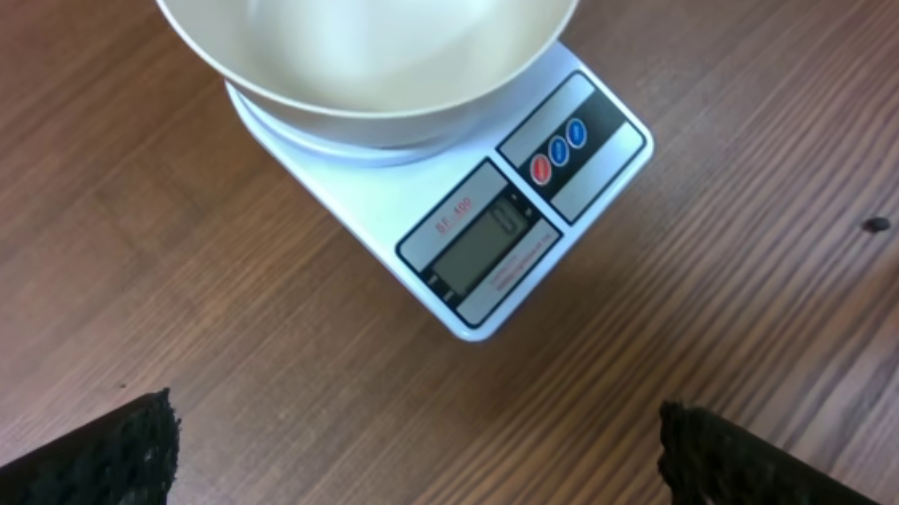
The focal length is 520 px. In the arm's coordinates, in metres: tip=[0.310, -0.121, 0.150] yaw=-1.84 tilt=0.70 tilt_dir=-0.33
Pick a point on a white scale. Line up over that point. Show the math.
White scale: at (470, 209)
Spot straight below the gripper: (411, 392)
Gap right in the picture ≈ 0.028 m
Gap up in the picture ≈ 0.088 m
Picture right, in the arm's axes = (cos(yaw), sin(yaw)) = (cos(-1.84), sin(-1.84)) = (-0.266, -0.964)
Picture up, in the arm's axes = (-sin(yaw), cos(yaw)) = (0.964, -0.266)
Move = gap right · picture right + gap up · picture up = 0.028 · (-0.266, -0.964) + 0.088 · (0.964, -0.266) = (0.077, -0.050) m
New position = tip + move = (0.310, -0.121) + (0.077, -0.050) = (0.387, -0.171) m
Distance to move = √(0.077² + (-0.050)²) = 0.092 m
Lined up to begin with (within 0.02 m)? 0.092 ≥ 0.02, so no
